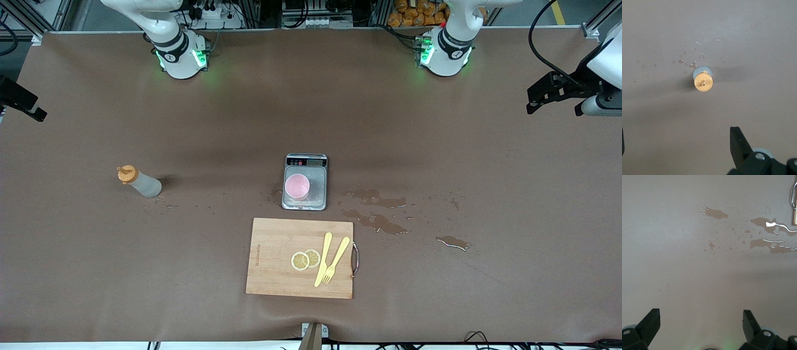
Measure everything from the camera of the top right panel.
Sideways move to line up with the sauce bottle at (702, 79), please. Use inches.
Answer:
Right: 2.0 in
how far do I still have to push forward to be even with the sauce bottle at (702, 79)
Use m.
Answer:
About 0.349 m
